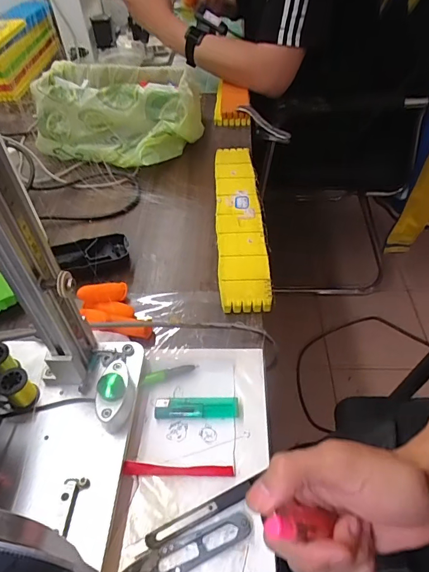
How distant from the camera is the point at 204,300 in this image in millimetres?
486

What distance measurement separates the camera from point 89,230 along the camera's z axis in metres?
0.58

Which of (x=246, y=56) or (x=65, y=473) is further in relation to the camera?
(x=246, y=56)

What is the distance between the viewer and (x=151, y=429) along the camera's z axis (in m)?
0.38

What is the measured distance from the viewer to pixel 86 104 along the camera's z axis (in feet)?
2.15

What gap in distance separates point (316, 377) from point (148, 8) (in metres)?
0.97

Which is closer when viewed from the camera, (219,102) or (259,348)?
(259,348)

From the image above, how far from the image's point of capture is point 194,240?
55.9cm

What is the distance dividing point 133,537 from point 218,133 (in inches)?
25.63

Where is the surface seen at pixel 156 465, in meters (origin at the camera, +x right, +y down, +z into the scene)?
(-0.049, 0.151, 0.344)

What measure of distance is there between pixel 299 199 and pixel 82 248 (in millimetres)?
1083

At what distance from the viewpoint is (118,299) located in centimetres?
48.1

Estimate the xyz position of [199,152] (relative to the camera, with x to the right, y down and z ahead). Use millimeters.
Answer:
(-26, -233, 711)

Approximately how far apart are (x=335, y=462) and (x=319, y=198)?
1325mm

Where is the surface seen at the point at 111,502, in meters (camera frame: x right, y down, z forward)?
(-0.083, 0.174, 0.328)

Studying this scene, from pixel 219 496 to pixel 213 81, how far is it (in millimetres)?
800

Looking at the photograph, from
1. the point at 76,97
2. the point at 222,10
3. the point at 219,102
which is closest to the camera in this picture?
the point at 76,97

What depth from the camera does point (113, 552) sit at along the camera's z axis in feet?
1.02

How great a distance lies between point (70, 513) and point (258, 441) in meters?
0.16

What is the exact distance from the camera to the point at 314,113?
0.89m

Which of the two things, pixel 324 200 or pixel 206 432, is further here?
pixel 324 200

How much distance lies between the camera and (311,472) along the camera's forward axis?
0.22m

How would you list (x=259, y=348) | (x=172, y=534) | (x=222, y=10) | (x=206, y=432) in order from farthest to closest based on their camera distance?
(x=222, y=10) → (x=259, y=348) → (x=206, y=432) → (x=172, y=534)
